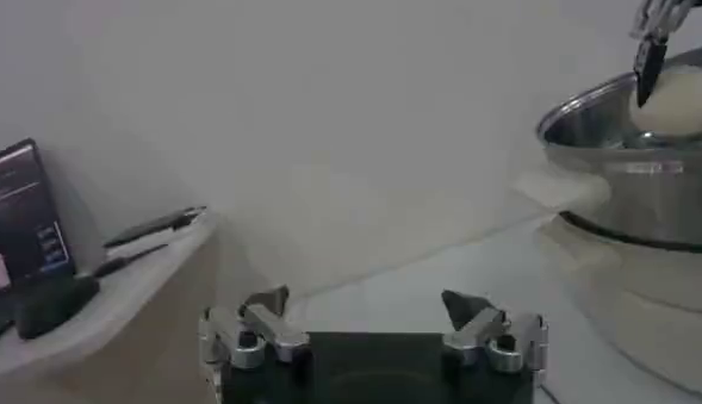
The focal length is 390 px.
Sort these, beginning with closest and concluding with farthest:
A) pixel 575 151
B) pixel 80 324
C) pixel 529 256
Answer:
1. pixel 575 151
2. pixel 80 324
3. pixel 529 256

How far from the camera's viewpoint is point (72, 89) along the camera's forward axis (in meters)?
0.629

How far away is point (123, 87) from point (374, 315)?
1.791 feet

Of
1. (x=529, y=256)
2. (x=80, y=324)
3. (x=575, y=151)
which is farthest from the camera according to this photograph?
(x=529, y=256)

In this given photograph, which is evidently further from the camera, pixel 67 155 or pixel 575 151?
pixel 67 155

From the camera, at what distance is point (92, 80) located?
62.5 cm

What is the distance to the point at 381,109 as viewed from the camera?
64.7cm

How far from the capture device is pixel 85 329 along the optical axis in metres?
0.401

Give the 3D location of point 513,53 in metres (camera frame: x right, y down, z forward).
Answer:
(0.258, -0.237, 0.624)

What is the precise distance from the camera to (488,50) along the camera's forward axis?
62.3 centimetres

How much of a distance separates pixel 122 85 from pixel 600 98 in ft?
2.234

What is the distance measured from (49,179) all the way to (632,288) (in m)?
0.833

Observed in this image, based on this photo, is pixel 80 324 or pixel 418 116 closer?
pixel 80 324

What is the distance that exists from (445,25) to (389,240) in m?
0.368

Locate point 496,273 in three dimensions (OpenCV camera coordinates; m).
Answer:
(0.216, 0.106, 0.584)

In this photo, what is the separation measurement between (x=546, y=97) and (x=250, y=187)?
51.9 centimetres

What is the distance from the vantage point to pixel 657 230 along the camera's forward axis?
270 mm

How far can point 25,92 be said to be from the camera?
0.629 meters

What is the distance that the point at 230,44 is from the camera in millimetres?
613

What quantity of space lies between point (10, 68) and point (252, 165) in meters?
0.409

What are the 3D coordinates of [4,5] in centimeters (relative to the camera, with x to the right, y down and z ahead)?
(-53.1, -30.1, 59.1)

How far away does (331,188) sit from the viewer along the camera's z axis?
0.685 m

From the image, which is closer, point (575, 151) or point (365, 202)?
point (575, 151)
